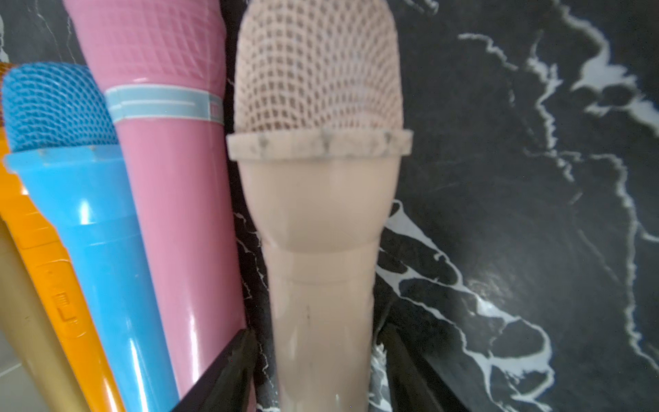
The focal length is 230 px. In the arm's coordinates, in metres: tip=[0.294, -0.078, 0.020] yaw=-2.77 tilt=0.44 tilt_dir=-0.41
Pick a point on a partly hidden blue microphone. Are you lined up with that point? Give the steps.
Partly hidden blue microphone: pixel (65, 159)
Spot straight below the gripper: (339, 325)
Offset right in the image ~ -0.086 m
Offset up in the image ~ 0.068 m
Image right, in the arm's axes = (cos(yaw), sin(yaw)) = (cos(-2.77), sin(-2.77)) = (-0.932, -0.363)
Image up, in the arm's axes = (-sin(yaw), cos(yaw)) = (0.363, -0.932)
Move = offset right * image right + offset up * image up = -0.086 * (-0.932, -0.363) + 0.068 * (0.363, -0.932) = (0.105, -0.032) m
Goal = tip + move = (0.294, -0.078) + (0.105, -0.032) = (0.399, -0.110) m
Distance to move = sqrt(0.105**2 + (-0.032)**2) = 0.110 m
Lined up (within 0.02 m)? 0.110 >= 0.02, so no
